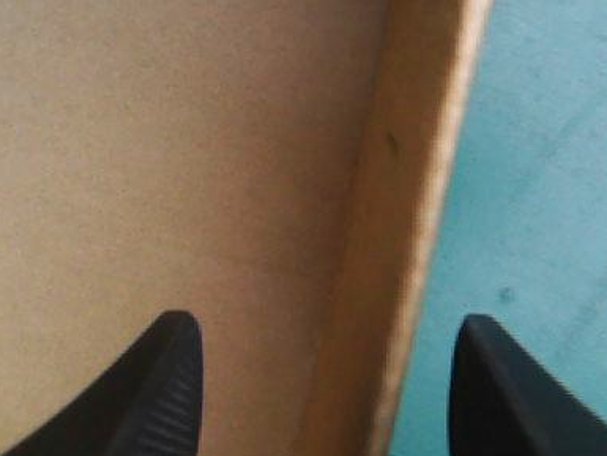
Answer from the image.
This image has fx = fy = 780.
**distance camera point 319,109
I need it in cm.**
Around 19.6cm

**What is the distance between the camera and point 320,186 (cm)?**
Around 20.0cm

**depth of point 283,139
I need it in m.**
Around 0.198m

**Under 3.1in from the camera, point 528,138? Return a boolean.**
False

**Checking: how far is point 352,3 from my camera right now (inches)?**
Around 7.4in

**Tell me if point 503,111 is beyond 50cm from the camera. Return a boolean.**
False

